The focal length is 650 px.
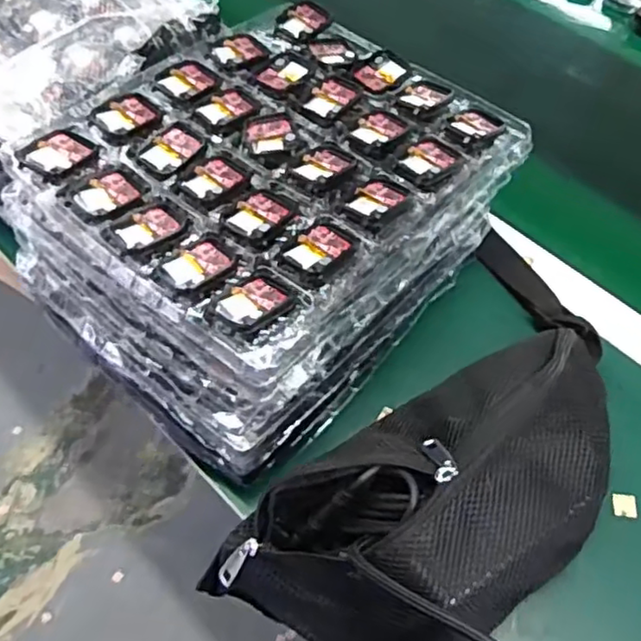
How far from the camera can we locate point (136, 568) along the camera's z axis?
114.3 centimetres

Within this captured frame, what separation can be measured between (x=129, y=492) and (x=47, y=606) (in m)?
0.209

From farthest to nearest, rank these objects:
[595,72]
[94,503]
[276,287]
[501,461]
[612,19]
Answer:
1. [94,503]
2. [612,19]
3. [595,72]
4. [276,287]
5. [501,461]

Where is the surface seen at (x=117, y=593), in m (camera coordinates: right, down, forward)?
(-0.325, 0.452, 1.126)

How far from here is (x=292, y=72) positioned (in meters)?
0.518

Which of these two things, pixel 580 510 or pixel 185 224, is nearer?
pixel 580 510

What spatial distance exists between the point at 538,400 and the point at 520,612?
0.487 ft

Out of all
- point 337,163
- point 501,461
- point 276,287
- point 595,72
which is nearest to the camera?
point 501,461

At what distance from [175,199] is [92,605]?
903 millimetres

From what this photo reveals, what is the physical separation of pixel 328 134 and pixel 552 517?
0.305m

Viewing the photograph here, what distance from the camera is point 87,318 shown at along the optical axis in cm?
50.7

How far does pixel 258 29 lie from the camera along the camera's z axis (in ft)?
1.845

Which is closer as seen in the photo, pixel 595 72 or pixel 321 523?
pixel 321 523

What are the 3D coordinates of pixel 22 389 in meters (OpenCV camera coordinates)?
(-0.574, 0.135, 1.366)

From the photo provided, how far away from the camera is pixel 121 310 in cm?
46.7

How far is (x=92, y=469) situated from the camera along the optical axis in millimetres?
1257

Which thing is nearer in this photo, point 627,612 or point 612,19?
point 627,612

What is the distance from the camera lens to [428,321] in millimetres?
540

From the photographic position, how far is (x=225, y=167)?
0.467m

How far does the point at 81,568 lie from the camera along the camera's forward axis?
1157 mm

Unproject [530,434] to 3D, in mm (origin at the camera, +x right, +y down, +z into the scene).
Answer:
(127, 68, 371)

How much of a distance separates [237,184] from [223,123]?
0.208 ft

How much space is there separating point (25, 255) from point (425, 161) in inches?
12.57
